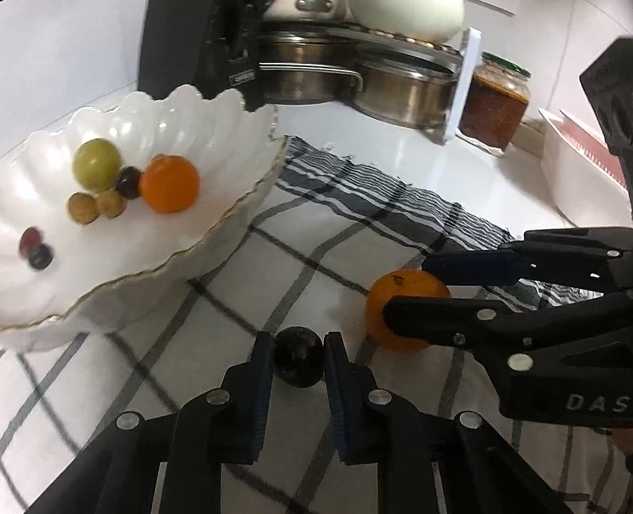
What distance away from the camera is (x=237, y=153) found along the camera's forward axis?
218 millimetres

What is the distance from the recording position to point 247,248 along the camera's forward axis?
0.196 meters

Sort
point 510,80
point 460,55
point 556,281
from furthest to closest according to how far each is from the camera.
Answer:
point 510,80 > point 460,55 > point 556,281

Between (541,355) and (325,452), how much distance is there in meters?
0.100

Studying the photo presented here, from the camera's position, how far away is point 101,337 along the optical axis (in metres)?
0.137

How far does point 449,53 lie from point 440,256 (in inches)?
12.18

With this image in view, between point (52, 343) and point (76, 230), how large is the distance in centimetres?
12.8

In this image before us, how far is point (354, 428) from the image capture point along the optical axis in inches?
2.74

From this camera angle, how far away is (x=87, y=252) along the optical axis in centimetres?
17.1

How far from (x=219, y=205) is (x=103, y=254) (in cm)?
9.3

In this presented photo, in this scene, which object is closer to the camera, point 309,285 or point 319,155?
point 309,285

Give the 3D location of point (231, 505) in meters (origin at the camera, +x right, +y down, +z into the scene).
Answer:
(-0.035, 0.107, 0.093)

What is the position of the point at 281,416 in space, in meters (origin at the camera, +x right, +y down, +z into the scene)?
(-0.015, 0.074, 0.126)

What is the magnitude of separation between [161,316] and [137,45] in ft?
1.277

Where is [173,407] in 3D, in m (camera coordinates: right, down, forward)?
(-0.068, 0.073, 0.120)

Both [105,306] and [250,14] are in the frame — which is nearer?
[105,306]

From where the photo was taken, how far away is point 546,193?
0.330 m

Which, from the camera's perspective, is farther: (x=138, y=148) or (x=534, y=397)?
(x=138, y=148)

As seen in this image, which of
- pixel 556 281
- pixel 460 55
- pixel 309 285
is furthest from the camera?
pixel 460 55

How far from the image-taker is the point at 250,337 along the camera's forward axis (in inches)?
6.04

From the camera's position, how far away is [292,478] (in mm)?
106

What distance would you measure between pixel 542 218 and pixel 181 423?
0.386 metres

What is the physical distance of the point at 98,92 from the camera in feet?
0.887
